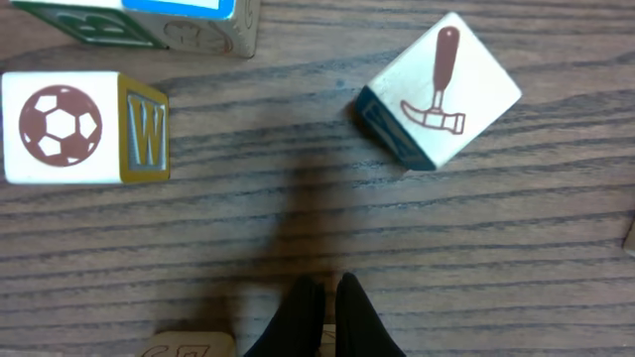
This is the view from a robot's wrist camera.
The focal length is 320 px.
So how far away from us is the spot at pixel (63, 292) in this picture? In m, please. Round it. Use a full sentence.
From the viewpoint of this photo, the spot at pixel (63, 292) is 0.11 metres away.
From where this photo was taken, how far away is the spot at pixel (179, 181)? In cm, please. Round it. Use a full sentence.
The spot at pixel (179, 181) has a depth from the camera of 11 centimetres.
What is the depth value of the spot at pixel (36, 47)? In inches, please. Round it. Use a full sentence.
The spot at pixel (36, 47) has a depth from the camera of 4 inches.
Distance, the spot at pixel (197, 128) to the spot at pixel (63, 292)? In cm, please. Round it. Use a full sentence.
The distance of the spot at pixel (197, 128) from the spot at pixel (63, 292) is about 8 centimetres.
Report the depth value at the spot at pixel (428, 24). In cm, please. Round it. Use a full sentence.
The spot at pixel (428, 24) sits 11 centimetres from the camera.
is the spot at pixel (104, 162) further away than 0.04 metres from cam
yes
